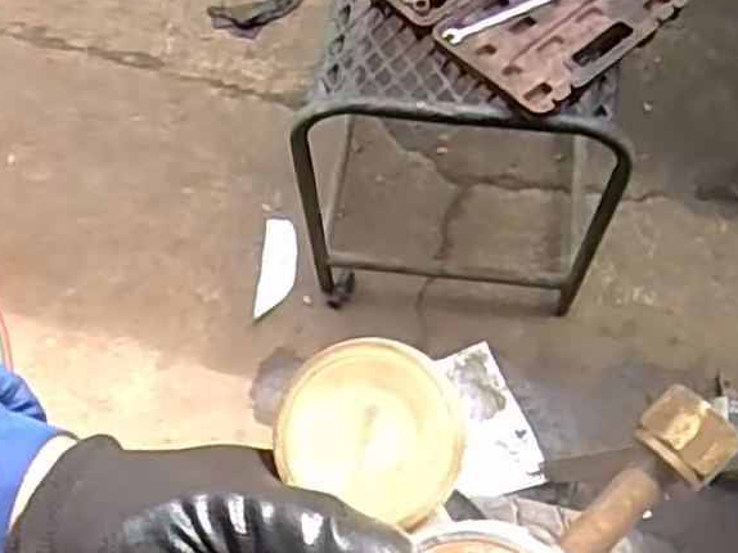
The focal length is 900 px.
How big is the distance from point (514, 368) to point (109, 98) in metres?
1.00

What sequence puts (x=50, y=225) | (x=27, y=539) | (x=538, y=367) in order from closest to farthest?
(x=27, y=539)
(x=538, y=367)
(x=50, y=225)

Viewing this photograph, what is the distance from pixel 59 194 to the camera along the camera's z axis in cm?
176.3

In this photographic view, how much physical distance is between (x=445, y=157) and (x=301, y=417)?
1519 mm

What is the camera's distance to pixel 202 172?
1.80 m

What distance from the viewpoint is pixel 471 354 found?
61.22 inches

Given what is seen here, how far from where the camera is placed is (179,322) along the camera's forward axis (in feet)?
5.40

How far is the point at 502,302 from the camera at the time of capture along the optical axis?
159.3cm

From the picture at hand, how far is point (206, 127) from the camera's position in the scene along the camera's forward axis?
184.9cm

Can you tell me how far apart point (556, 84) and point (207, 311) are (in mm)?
790

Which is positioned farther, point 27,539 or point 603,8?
point 603,8

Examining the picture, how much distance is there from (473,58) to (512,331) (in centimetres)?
56.9

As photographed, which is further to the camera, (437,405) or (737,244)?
(737,244)

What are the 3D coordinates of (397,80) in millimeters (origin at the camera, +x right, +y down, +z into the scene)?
(38, -252, 1204)

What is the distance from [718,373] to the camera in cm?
150.5

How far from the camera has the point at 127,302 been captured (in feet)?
5.45

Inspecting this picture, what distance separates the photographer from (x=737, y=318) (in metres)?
1.56

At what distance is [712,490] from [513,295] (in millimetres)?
463

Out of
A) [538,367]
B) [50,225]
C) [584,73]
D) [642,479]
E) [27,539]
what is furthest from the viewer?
[50,225]

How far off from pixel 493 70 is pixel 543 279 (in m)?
0.46

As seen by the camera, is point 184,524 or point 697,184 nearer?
point 184,524

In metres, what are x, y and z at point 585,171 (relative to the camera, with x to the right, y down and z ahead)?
(0.393, -0.186, 1.655)

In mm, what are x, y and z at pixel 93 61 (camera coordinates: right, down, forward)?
(-577, -444, 1939)
